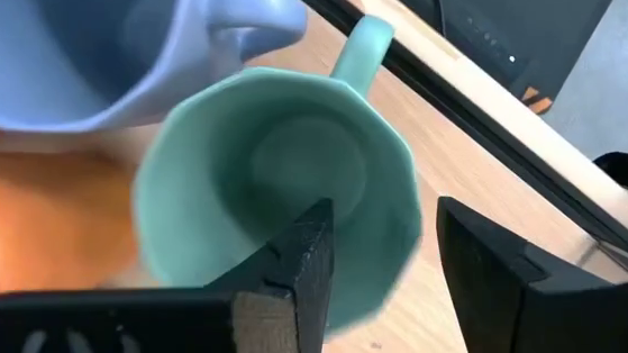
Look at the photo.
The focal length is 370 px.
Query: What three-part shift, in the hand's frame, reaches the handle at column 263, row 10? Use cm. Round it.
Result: left by 4 centimeters, up by 6 centimeters, forward by 3 centimeters
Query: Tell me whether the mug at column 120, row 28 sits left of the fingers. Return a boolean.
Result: true
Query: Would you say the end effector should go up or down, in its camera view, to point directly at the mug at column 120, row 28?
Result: up
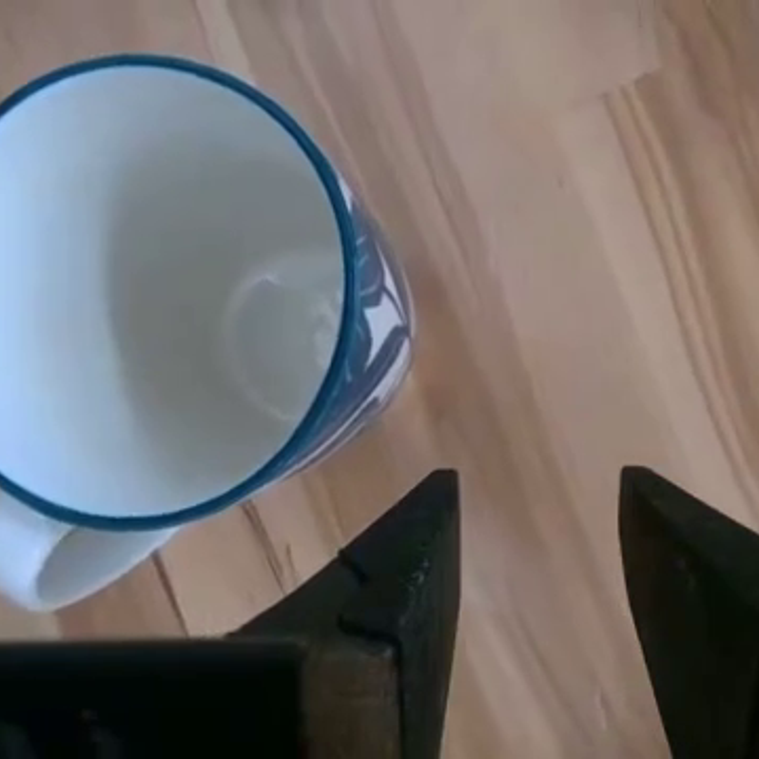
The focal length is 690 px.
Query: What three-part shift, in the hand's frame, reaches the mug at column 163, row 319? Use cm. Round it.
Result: left by 10 centimeters, up by 1 centimeter, forward by 9 centimeters
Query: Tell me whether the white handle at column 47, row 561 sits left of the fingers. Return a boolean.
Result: true
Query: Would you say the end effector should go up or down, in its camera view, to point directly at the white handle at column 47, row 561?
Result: down
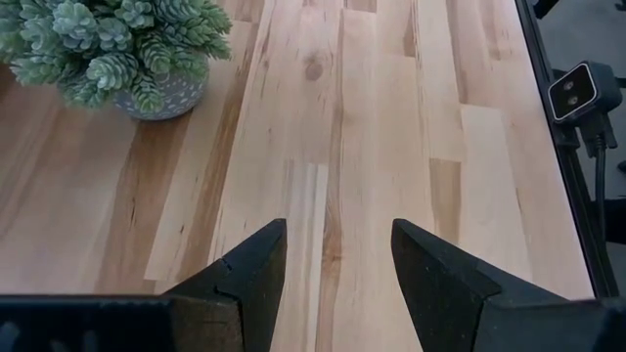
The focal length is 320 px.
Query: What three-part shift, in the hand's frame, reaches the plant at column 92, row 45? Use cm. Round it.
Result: left by 14 centimeters, up by 7 centimeters, forward by 11 centimeters
